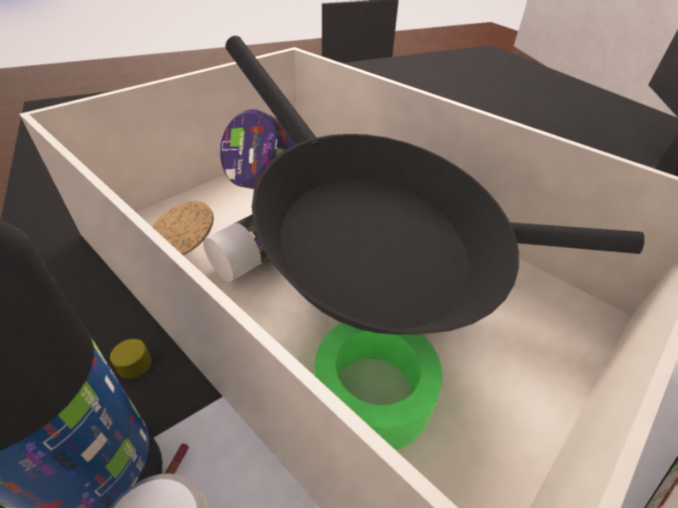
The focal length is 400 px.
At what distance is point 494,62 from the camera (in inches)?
47.73

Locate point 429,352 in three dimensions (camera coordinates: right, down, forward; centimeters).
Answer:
(8.3, 9.0, 37.0)

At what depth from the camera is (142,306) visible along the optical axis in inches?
18.41

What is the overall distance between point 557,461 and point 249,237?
371 mm

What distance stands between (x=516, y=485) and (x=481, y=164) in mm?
359

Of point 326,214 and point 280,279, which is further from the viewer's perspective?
point 280,279

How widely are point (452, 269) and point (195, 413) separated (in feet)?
0.905

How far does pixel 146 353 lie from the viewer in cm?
40.0

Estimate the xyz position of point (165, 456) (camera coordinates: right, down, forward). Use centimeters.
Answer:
(-14.7, 17.3, 34.3)

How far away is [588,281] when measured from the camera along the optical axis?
0.490m

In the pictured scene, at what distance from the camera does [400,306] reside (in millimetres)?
347

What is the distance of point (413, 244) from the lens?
39.8 cm

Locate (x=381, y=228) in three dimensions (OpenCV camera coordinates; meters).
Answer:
(0.043, -0.026, 0.404)

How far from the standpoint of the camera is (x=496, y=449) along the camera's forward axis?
0.354 meters

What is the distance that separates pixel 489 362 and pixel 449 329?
0.162 meters

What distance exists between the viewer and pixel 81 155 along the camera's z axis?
0.501 m

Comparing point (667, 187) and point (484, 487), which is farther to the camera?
point (667, 187)

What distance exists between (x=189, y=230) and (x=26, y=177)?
389 millimetres

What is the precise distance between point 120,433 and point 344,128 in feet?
1.748

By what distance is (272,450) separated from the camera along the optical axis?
344 mm

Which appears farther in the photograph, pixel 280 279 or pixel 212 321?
pixel 280 279

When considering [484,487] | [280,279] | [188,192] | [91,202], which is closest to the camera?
[484,487]

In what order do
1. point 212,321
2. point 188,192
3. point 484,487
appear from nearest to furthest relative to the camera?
point 212,321 < point 484,487 < point 188,192
